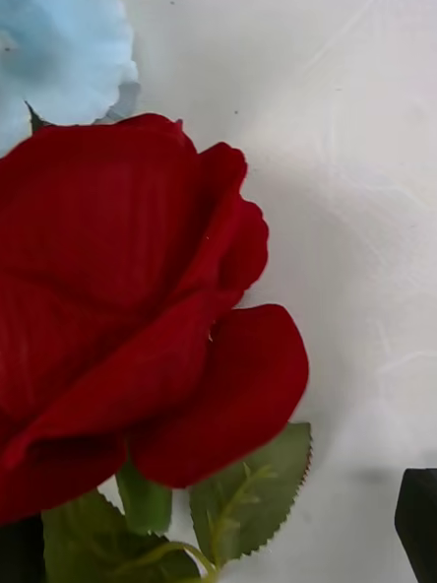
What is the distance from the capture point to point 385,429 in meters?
0.11

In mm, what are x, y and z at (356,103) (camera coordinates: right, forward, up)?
(38, 104, 51)

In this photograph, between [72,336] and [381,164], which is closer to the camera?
[72,336]

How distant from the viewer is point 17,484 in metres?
0.07

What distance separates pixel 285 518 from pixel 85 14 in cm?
16.9

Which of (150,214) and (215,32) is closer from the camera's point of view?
(150,214)

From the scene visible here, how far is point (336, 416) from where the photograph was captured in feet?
0.38

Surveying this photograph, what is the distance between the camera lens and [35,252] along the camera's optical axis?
0.07 meters

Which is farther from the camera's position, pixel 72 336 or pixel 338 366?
pixel 338 366

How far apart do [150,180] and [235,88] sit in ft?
0.18

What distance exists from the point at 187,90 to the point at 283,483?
0.12 meters

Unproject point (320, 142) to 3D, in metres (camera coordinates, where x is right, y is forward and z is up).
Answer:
(0.028, 0.108, 0.042)

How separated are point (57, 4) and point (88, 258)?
0.10 meters

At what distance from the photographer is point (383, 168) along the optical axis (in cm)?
10.5

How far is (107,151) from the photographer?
0.07m

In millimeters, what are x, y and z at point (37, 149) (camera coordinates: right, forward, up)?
(-35, 75, 28)

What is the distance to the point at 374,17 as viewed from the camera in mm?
100

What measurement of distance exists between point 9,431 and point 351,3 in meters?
0.13

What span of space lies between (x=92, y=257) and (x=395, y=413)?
96mm

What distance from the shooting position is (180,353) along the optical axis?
0.07m

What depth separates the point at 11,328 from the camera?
6.8 centimetres
